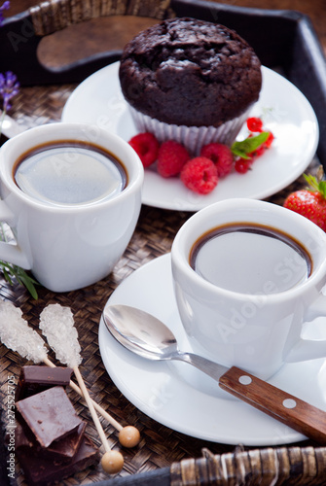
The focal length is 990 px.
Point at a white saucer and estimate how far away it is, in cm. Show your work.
Location: (235, 185)
Endpoints: (62, 119), (313, 154)
Span in pixels = sqrt((313 - 62)^2 + (154 - 119)^2) = 253 px
True span ≈ 13.4 cm
Depth = focal length * true span / span in pixels = 990 * 13.4 / 253 = 52.4 cm
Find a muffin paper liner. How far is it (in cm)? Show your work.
Location: (190, 132)
Endpoints: (136, 127), (236, 134)
Span in pixels = sqrt((236 - 136)^2 + (134 - 127)^2) = 100 px
True span ≈ 5.2 cm
Depth = focal length * true span / span in pixels = 990 * 5.2 / 100 = 51.5 cm
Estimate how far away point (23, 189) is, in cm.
42.6
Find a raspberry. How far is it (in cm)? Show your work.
Location: (199, 175)
Endpoints: (187, 162), (212, 190)
Span in pixels = sqrt((212 - 187)^2 + (190 - 162)^2) = 38 px
True span ≈ 1.8 cm
Depth = focal length * true span / span in pixels = 990 * 1.8 / 38 = 46.9 cm
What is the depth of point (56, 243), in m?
0.423
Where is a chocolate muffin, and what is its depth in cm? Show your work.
Location: (190, 80)
Endpoints: (120, 69), (259, 90)
Span in pixels = sqrt((259 - 120)^2 + (90 - 69)^2) = 141 px
True span ≈ 7.2 cm
Depth = focal length * true span / span in pixels = 990 * 7.2 / 141 = 50.6 cm
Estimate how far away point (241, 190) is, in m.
0.499
